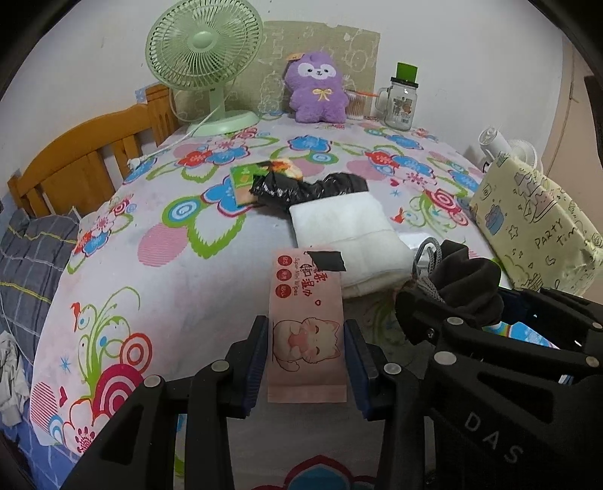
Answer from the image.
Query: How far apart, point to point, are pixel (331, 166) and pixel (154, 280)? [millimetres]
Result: 256
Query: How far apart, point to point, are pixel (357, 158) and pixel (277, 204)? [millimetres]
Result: 195
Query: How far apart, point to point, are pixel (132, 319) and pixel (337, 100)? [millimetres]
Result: 547
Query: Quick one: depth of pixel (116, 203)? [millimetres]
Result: 235
